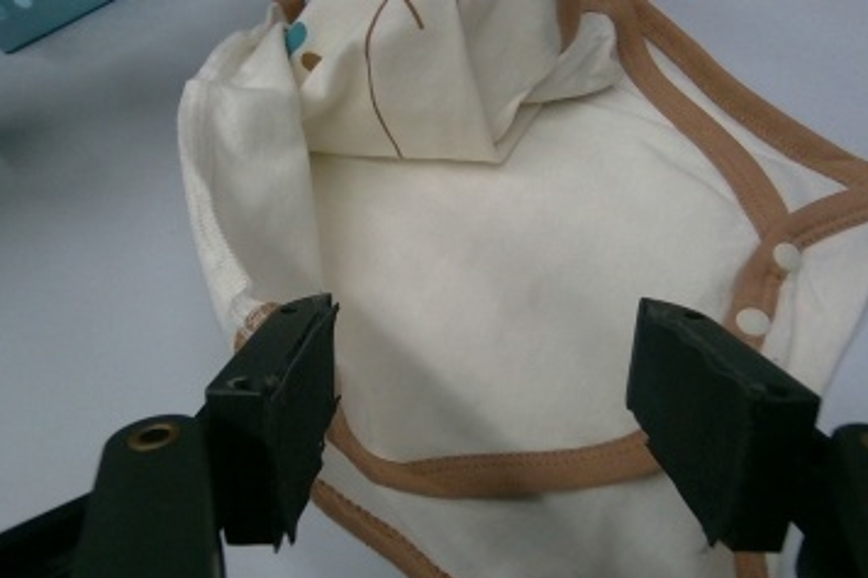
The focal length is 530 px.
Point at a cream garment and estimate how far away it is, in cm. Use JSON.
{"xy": [644, 189], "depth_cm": 19.1}
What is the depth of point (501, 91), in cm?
20.5
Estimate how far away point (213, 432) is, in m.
0.067
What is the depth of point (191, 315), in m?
0.190
